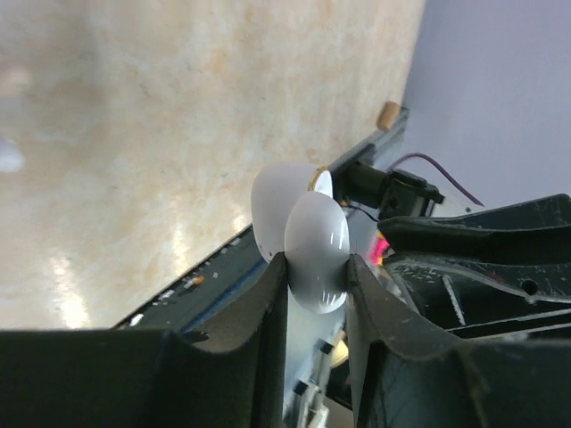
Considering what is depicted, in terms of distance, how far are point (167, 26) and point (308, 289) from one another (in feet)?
0.654

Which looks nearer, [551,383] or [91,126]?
[551,383]

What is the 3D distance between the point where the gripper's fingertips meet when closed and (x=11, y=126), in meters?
0.162

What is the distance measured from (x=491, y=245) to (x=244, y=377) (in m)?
0.199

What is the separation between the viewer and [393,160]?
0.859 m

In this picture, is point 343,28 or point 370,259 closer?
point 343,28

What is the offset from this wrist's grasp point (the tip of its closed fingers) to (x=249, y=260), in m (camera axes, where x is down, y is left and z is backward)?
(0.034, 0.054, -0.300)

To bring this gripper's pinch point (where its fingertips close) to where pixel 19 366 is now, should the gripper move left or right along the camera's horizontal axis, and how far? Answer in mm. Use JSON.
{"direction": "left", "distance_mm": 35}

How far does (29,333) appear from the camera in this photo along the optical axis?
3.5cm

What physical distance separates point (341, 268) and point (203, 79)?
210mm

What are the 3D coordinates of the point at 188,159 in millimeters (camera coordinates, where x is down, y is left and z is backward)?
(-42, 74, -306)

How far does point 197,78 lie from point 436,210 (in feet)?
1.323

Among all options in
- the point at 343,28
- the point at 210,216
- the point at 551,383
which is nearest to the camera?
the point at 551,383

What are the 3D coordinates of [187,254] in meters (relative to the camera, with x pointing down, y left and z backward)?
(0.036, 0.085, -0.349)

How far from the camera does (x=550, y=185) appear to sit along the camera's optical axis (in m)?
0.729

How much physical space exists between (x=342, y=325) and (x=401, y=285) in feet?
2.848

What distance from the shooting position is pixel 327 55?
17.16 inches

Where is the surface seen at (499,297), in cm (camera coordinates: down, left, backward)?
(4.8, -12.2, -20.9)

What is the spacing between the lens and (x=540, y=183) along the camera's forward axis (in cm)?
73.8

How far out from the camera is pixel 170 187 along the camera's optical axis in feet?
0.985

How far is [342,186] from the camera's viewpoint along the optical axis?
60.5cm

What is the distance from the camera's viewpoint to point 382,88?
64.0 centimetres

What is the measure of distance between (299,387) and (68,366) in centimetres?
88.1

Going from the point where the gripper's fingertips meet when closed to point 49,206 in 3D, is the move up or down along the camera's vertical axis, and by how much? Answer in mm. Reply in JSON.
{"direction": "up", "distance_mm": 24}

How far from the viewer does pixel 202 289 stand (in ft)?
1.270

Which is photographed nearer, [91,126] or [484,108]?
[91,126]

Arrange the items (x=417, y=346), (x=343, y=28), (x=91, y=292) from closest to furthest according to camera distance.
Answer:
(x=417, y=346) < (x=91, y=292) < (x=343, y=28)
